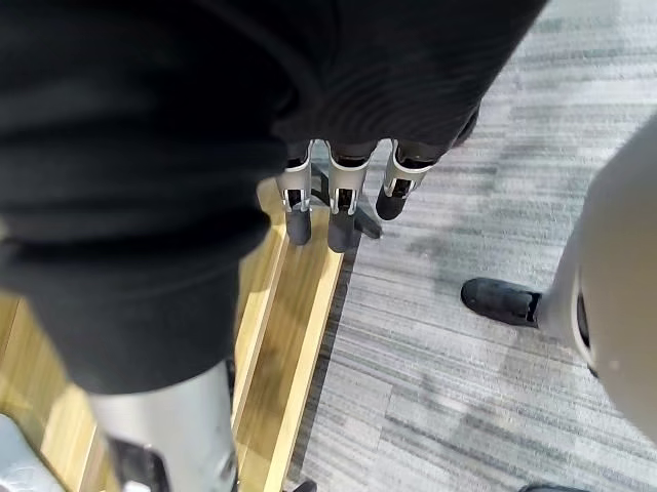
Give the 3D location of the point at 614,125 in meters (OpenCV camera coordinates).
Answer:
(0.456, -0.206, 0.469)

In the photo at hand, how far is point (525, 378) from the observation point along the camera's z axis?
1.562ft

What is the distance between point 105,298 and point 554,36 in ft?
2.497

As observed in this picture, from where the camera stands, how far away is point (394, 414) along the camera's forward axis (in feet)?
1.828

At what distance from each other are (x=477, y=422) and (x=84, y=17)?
614 mm

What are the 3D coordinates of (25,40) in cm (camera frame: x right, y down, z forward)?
(-3.0, -2.3, 3.1)

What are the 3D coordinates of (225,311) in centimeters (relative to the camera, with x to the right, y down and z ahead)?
(-1.9, 1.1, 6.2)

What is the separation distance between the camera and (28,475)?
10.53 inches

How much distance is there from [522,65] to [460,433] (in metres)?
0.644

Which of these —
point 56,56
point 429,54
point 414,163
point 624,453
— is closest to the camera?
point 56,56

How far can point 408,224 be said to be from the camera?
1.978 feet

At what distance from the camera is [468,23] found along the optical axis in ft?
0.155

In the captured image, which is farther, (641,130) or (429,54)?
(641,130)

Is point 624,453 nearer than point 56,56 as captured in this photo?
No

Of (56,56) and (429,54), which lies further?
(429,54)

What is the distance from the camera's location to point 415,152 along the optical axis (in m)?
0.104

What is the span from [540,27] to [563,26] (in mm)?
35

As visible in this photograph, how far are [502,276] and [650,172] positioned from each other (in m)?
0.448

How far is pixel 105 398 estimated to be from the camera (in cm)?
5.4

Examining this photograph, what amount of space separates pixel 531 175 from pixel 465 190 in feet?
0.329

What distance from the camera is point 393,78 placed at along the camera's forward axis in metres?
0.057

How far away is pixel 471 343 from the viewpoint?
51.8 centimetres

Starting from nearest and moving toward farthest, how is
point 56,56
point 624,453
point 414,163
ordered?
point 56,56
point 414,163
point 624,453
